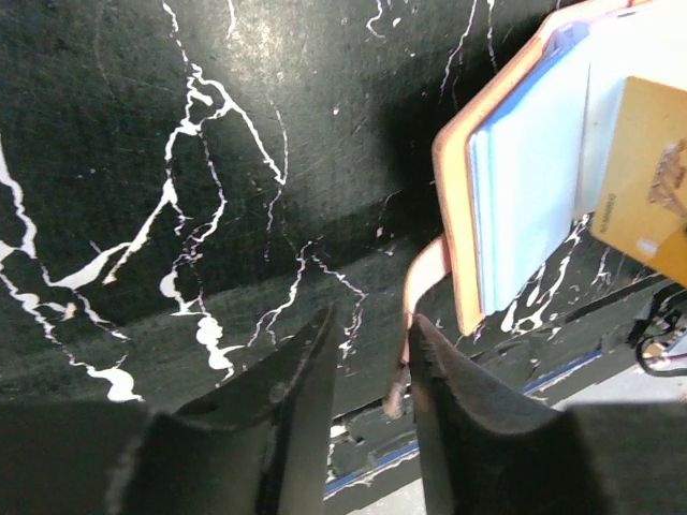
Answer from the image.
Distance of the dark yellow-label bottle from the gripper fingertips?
No dark yellow-label bottle visible.
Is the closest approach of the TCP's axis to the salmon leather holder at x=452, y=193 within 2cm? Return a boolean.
False
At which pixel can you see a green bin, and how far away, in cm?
Can't see any green bin.
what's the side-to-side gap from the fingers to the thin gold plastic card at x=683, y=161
11.8cm right.
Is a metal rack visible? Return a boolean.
False
